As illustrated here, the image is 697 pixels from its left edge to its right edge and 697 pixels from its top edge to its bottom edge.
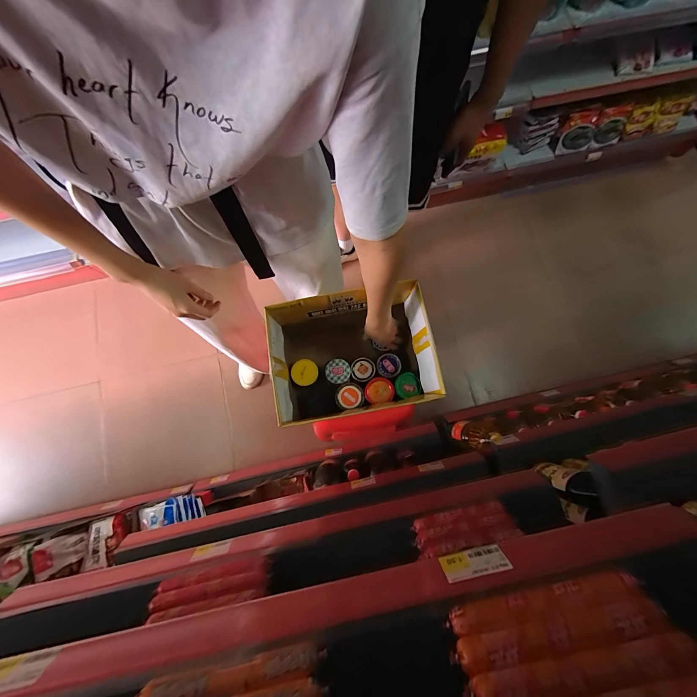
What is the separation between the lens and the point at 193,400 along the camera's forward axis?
131.4cm

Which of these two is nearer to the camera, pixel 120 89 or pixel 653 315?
pixel 120 89

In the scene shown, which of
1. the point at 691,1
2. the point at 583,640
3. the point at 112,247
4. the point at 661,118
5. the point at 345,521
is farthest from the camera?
the point at 661,118

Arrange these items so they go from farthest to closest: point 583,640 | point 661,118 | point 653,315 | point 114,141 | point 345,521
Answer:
1. point 653,315
2. point 661,118
3. point 345,521
4. point 114,141
5. point 583,640

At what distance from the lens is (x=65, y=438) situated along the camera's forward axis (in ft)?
4.887

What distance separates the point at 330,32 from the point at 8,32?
7.32 inches

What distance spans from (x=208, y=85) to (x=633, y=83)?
5.287 ft

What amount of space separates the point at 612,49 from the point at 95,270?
82.04 inches

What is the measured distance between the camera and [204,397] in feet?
4.341

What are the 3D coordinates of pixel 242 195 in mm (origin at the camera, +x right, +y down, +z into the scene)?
(-146, -211, 422)

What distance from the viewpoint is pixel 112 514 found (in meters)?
0.981

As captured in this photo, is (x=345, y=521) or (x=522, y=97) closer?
(x=345, y=521)

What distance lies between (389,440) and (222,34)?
106.1cm

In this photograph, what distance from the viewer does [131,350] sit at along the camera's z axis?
1.301 m

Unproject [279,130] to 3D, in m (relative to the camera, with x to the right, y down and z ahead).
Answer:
(-0.057, -0.180, 0.252)

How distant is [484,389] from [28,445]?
203.6cm

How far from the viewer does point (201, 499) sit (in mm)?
927

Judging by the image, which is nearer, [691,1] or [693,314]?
[691,1]

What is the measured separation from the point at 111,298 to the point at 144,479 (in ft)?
2.519

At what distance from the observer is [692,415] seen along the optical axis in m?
0.734

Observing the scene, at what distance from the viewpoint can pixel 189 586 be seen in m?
0.440

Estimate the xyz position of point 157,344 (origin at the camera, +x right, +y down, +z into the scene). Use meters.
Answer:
(-0.832, -0.019, 1.333)

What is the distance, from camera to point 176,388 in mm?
1315
